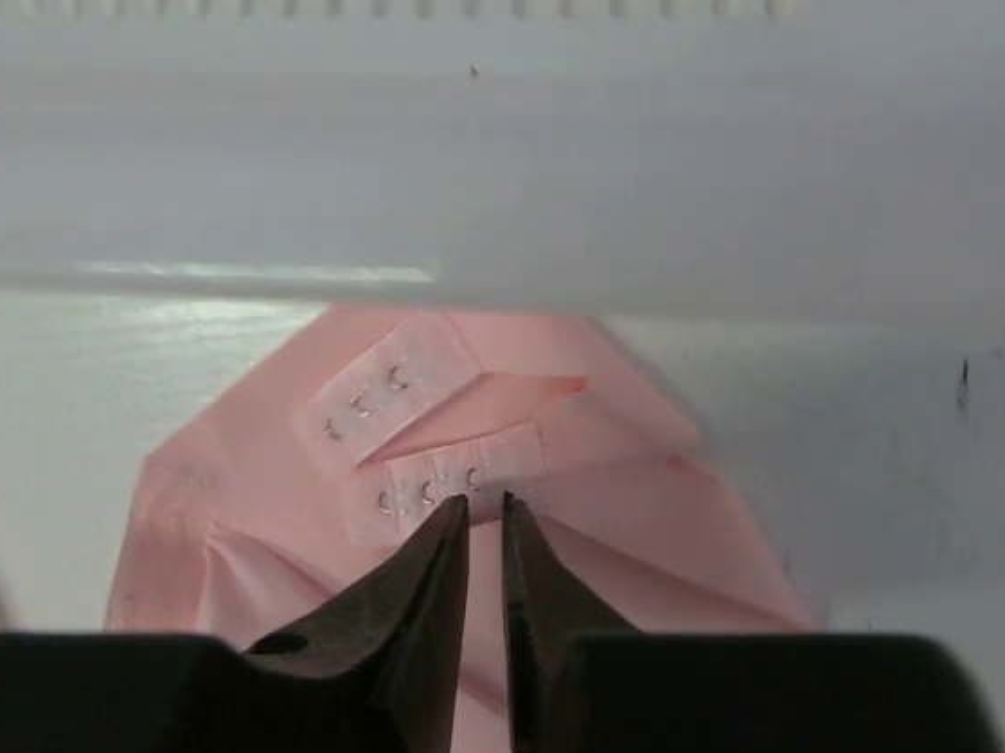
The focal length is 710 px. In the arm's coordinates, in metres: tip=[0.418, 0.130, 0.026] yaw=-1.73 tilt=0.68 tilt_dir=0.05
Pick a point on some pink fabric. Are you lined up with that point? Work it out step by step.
Pink fabric: pixel (389, 412)
Spot straight below the gripper: (490, 506)
Offset right in the image ≈ -0.023 m
Offset up in the image ≈ 0.021 m
Image right, in the arm's axes = (cos(yaw), sin(yaw)) = (cos(-1.73), sin(-1.73)) = (-0.159, -0.987)
Image up, in the arm's axes = (-sin(yaw), cos(yaw)) = (0.987, -0.159)
Move = offset right · image right + offset up · image up = -0.023 · (-0.159, -0.987) + 0.021 · (0.987, -0.159) = (0.024, 0.019) m
Target = tip + move = (0.418, 0.130) + (0.024, 0.019) = (0.442, 0.149) m
Length of the move = √(0.024² + 0.019²) = 0.031 m
Lined up (within 0.02 m)? 0.031 ≥ 0.02, so no
